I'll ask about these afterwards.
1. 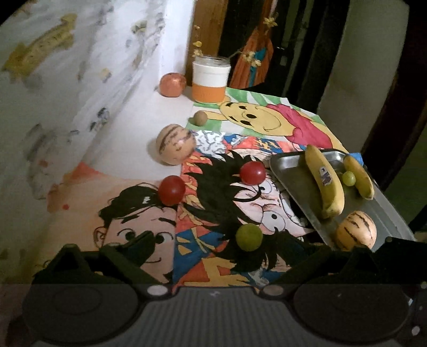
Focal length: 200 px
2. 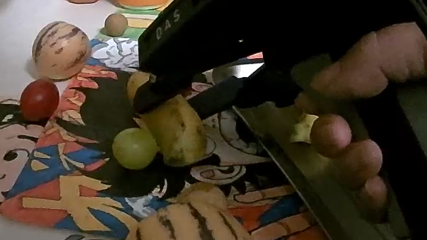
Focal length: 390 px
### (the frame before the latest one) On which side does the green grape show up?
Right

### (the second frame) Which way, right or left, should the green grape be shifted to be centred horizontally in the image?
Right

